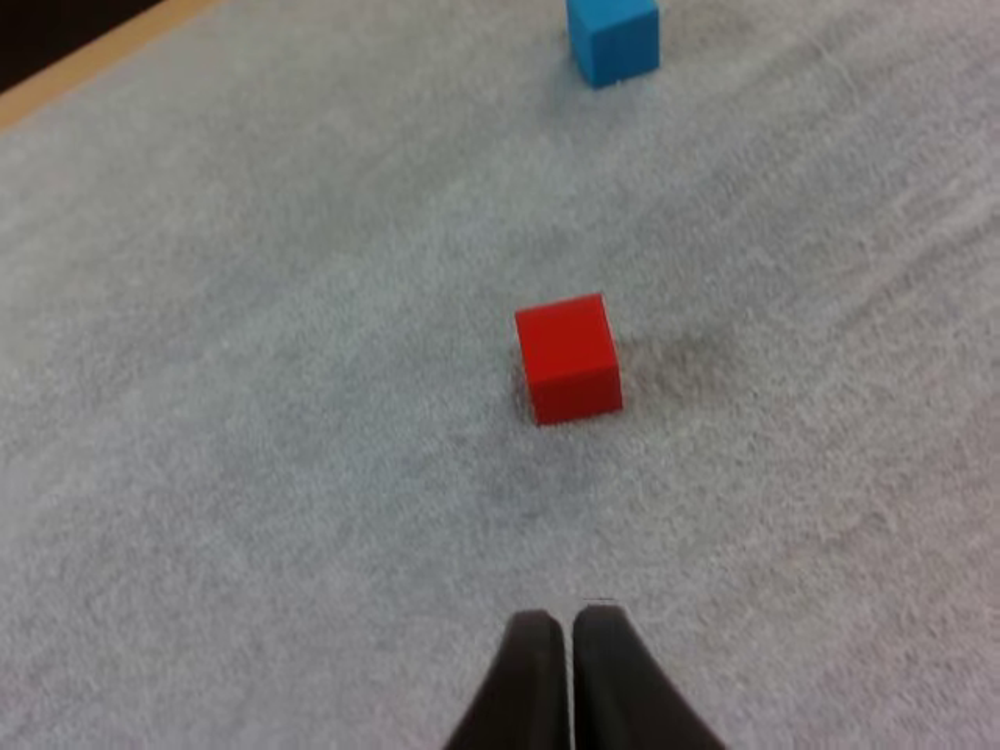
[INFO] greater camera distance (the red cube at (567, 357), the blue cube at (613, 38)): the blue cube
